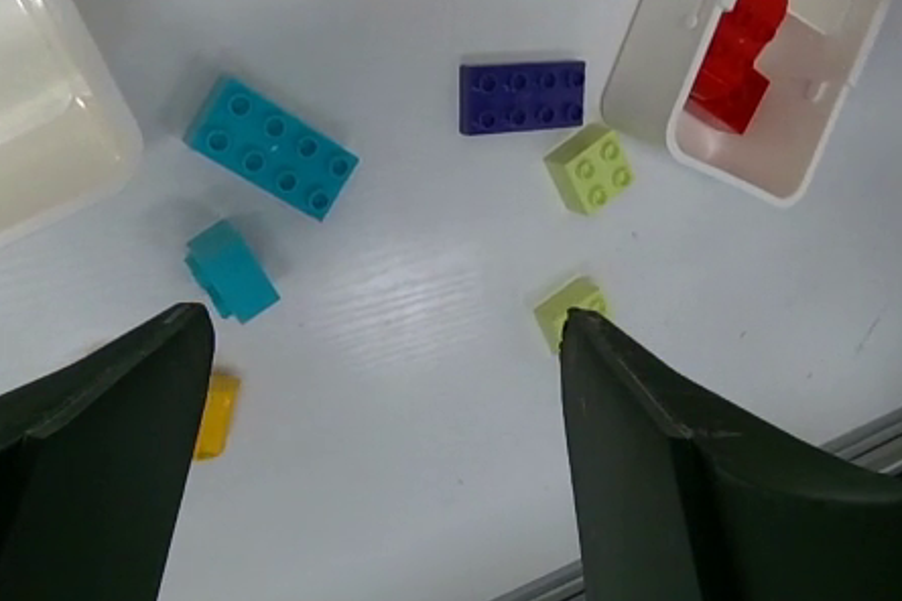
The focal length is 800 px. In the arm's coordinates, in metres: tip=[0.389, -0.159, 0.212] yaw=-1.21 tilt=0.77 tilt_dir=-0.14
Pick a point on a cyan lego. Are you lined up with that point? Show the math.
Cyan lego: at (244, 132)
Going straight down, the gripper lands at: (185, 178)
Error right in the picture ≈ 0.020 m
Error up in the picture ≈ 0.019 m
Picture right, in the arm's axes = (cos(yaw), sin(yaw)) = (cos(-1.21), sin(-1.21)) = (0.353, -0.936)
Picture up, in the arm's axes = (-sin(yaw), cos(yaw)) = (0.936, 0.353)
Move = error right * picture right + error up * picture up = 0.020 * (0.353, -0.936) + 0.019 * (0.936, 0.353) = (0.025, -0.012) m
Target = tip + move = (0.389, -0.159) + (0.025, -0.012) = (0.414, -0.171) m
Distance to move = sqrt(0.025^2 + (-0.012)^2) = 0.028 m
Lined up (within 0.02 m)? 0.028 >= 0.02, so no
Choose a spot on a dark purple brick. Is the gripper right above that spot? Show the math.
Dark purple brick: at (500, 96)
Going straight down, the gripper lands at: (185, 178)
Error right in the picture ≈ 0.141 m
Error up in the picture ≈ 0.031 m
Picture right, in the arm's axes = (cos(yaw), sin(yaw)) = (cos(-1.21), sin(-1.21)) = (0.353, -0.936)
Picture up, in the arm's axes = (-sin(yaw), cos(yaw)) = (0.936, 0.353)
Move = error right * picture right + error up * picture up = 0.141 * (0.353, -0.936) + 0.031 * (0.936, 0.353) = (0.079, -0.121) m
Target = tip + move = (0.389, -0.159) + (0.079, -0.121) = (0.468, -0.280) m
Distance to move = sqrt(0.079^2 + (-0.121)^2) = 0.145 m
Lined up (within 0.02 m)? 0.145 >= 0.02, so no
